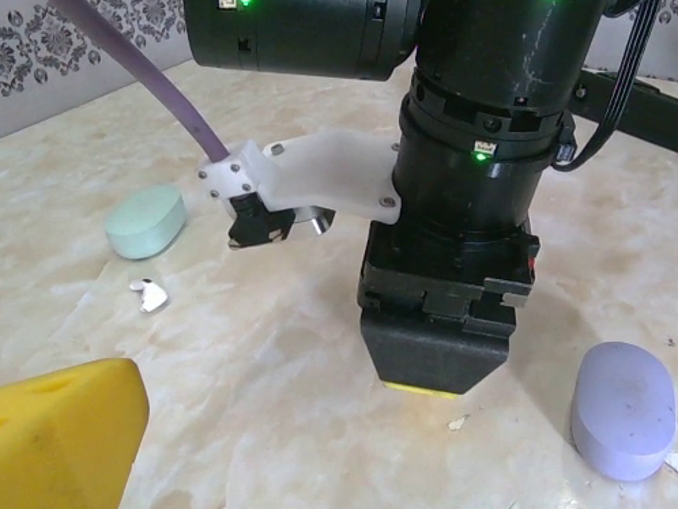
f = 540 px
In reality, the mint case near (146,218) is 5 cm wide.
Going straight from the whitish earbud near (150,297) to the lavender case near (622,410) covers 26 cm.
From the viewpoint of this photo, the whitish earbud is 31 cm away.
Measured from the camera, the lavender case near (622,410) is 22 cm away.
